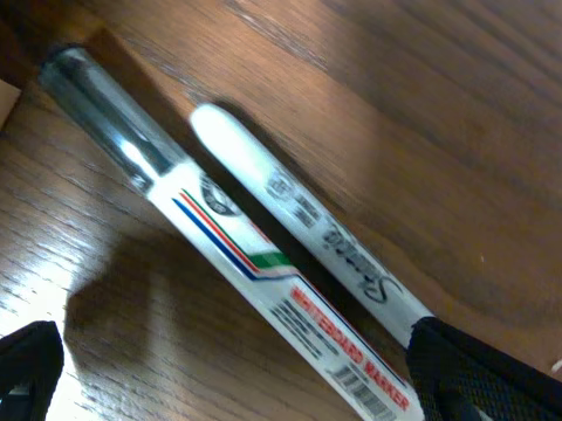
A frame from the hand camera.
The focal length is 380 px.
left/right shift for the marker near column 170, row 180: left: 0.6 inches
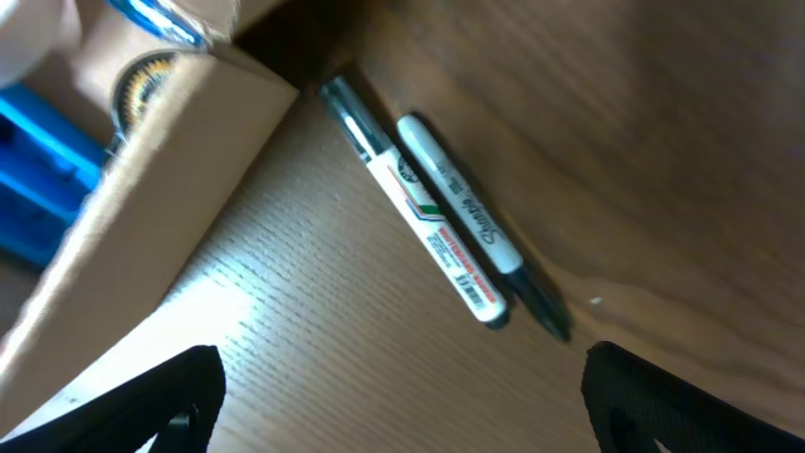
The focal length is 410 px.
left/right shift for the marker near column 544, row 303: right: 2.8 inches
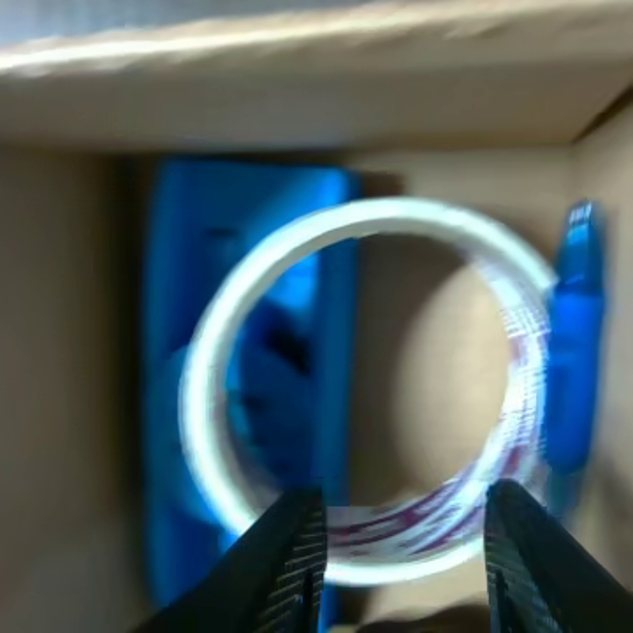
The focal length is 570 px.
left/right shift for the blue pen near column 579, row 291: right: 1.3 inches
